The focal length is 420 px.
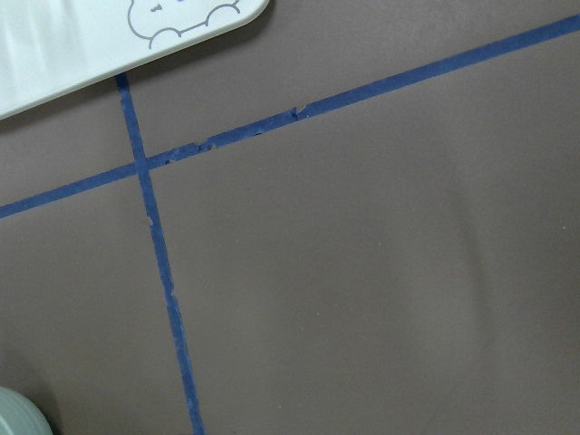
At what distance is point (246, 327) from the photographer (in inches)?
12.24

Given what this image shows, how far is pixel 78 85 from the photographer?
34.0 cm

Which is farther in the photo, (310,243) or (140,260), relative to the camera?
(140,260)

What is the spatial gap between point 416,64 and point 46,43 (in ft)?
1.003

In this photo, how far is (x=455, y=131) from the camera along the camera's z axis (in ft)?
0.927

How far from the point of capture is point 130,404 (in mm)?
329

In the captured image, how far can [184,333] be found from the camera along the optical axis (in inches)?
12.66

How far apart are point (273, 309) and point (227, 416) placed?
0.287ft

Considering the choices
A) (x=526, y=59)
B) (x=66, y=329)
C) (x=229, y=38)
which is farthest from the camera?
(x=66, y=329)

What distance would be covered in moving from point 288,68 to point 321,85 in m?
0.028

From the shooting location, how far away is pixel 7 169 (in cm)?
36.4

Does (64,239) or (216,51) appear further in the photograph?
(64,239)

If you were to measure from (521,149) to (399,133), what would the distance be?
7.9 centimetres

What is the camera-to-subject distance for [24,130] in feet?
1.185

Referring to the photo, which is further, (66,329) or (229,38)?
(66,329)

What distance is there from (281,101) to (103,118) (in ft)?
0.492

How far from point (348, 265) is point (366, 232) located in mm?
27

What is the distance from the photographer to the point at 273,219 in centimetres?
30.9

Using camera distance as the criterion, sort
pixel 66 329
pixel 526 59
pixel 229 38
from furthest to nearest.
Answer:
pixel 66 329
pixel 229 38
pixel 526 59

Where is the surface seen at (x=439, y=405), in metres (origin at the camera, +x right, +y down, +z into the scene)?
(0.099, 0.126, 0.279)

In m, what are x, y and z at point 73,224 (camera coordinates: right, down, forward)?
(-0.180, 0.007, 0.347)

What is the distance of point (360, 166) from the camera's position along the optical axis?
0.971 feet

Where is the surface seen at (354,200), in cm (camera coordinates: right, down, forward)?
(4.5, -1.1, 29.6)
